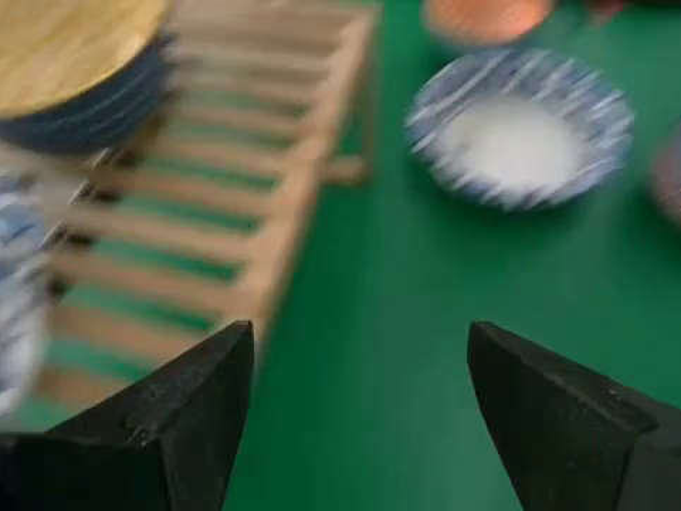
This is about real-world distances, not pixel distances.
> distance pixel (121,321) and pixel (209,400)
Roughly 5.6 inches
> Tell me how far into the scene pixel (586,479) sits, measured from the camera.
Roughly 2.7 inches
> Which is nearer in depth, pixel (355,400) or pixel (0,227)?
Pixel (0,227)
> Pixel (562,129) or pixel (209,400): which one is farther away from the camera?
Pixel (562,129)
